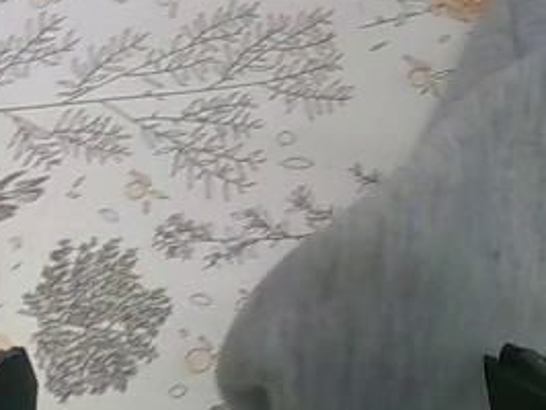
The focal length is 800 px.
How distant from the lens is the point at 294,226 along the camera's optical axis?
0.298 m

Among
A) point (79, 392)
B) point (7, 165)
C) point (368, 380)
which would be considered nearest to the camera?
point (368, 380)

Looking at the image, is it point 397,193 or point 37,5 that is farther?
point 37,5

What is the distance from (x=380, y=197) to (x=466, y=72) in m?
0.159

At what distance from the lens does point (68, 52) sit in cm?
33.7

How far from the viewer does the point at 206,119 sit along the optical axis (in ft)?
1.040

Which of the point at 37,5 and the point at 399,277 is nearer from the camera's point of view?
the point at 399,277

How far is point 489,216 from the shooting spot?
0.162m

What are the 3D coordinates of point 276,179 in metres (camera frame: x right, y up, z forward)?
(0.001, 0.009, 0.305)

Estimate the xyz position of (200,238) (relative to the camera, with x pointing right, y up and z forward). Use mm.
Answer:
(-28, -13, 302)

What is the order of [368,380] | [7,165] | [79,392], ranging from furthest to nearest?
[7,165]
[79,392]
[368,380]

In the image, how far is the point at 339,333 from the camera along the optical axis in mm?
129

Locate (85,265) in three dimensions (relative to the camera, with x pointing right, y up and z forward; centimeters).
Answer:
(-7.2, -2.4, 30.7)

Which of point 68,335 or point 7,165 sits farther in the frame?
point 7,165

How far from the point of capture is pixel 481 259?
0.156m

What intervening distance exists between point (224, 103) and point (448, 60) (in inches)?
3.41

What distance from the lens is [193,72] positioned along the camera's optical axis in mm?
324

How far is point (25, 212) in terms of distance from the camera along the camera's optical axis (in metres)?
0.319

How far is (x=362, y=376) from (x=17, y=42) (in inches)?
10.42

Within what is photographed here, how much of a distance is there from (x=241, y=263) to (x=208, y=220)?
22mm

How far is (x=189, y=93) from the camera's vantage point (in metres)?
0.322

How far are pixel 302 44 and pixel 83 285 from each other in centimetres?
12.7

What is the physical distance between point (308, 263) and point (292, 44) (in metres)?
0.200
